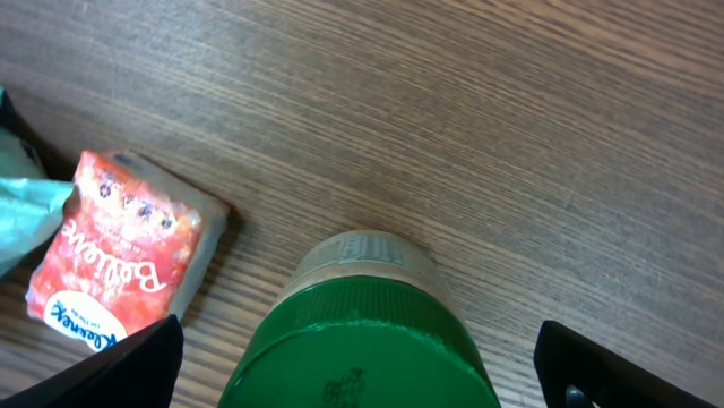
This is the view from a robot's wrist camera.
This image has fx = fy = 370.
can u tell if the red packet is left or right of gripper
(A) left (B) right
A
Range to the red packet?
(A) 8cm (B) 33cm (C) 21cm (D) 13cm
D
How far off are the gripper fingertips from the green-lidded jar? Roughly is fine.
2cm
